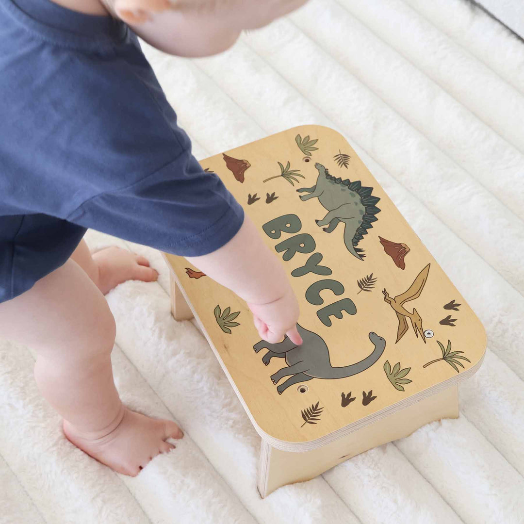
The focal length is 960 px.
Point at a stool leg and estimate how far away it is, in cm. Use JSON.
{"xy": [351, 442], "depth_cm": 85.8}
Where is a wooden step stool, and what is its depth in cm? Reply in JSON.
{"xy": [331, 280], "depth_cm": 83.3}
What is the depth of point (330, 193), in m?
0.89
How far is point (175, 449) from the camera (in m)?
0.91
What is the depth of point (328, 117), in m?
1.16
